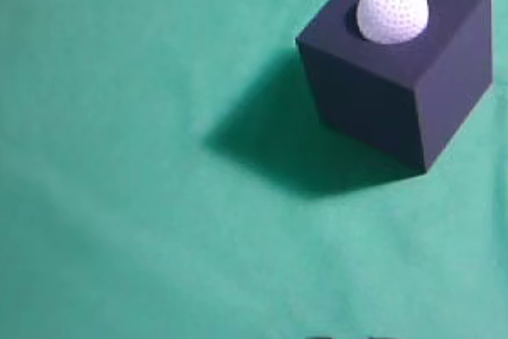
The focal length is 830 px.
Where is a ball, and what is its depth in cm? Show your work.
Position in the image: (395, 12)
Edges: (356, 10), (427, 10)
Size in the image = 427 - 356 = 71 px
True size ≈ 3.9 cm
Depth = focal length × true size / size in the image = 830 × 3.9 / 71 = 45.6 cm
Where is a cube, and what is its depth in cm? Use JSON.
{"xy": [400, 88], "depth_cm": 43.9}
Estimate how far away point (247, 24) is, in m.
0.60
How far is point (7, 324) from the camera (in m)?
0.49
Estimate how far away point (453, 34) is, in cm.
45.1
